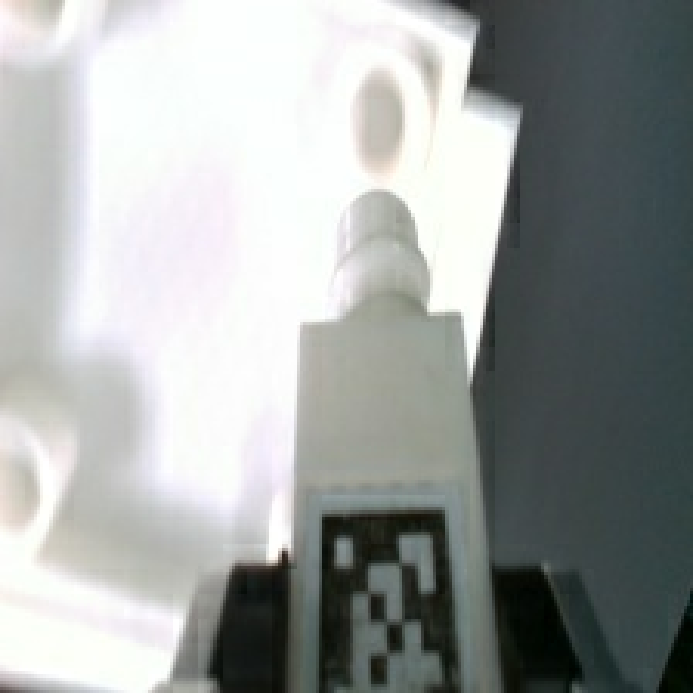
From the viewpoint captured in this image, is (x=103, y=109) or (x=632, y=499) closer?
(x=103, y=109)

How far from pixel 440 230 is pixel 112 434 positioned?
0.472ft

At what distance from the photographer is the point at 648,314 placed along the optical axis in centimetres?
21.9

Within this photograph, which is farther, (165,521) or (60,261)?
(165,521)

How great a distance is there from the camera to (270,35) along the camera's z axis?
0.597 ft

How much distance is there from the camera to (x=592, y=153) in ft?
0.67

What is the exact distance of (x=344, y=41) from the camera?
182 mm

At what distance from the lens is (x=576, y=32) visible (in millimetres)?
194

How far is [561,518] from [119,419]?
20.3 cm

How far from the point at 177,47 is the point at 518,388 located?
16.2cm

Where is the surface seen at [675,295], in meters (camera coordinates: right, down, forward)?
(0.145, -0.011, 0.219)

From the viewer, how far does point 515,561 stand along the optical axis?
0.786 ft

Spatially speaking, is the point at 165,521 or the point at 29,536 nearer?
the point at 29,536

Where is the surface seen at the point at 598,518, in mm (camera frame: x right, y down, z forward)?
(120, 48, 238)

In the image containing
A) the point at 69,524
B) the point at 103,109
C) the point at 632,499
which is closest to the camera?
the point at 103,109

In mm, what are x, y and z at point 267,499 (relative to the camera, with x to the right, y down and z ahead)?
(-38, 40, 219)

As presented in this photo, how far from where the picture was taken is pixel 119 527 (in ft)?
0.71

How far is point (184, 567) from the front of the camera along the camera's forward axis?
214 mm

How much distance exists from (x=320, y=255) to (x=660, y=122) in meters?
0.14

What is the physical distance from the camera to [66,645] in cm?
19.5

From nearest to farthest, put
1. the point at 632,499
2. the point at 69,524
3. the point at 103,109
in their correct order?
the point at 103,109 < the point at 69,524 < the point at 632,499

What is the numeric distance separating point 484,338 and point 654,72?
0.09 m

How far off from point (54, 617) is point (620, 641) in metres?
0.26
